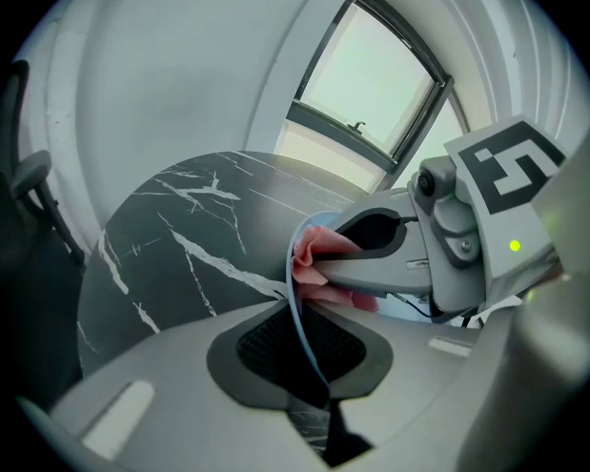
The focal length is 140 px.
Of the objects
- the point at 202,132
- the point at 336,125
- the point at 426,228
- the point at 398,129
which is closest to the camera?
the point at 426,228

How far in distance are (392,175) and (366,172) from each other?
0.698ft

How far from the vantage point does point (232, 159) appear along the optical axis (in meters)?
0.292

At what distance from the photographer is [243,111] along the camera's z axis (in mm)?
336

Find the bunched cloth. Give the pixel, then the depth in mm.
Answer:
(307,248), 108 mm

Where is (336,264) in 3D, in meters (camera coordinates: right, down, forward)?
(0.031, 0.022, 0.105)

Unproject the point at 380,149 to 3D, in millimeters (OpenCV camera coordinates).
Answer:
(585, -588, 805)

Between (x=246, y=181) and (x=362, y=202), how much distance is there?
20.1 cm

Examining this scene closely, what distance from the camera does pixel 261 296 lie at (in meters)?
0.114

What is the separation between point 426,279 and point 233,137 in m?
0.545

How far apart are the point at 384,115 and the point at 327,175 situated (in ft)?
2.407

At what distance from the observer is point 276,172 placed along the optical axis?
1.083 feet

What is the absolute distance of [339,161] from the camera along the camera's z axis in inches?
33.59

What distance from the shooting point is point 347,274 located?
0.096 meters

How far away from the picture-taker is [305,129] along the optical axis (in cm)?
66.4

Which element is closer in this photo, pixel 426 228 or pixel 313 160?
pixel 426 228

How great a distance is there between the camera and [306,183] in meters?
0.348

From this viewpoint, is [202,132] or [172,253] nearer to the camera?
[172,253]
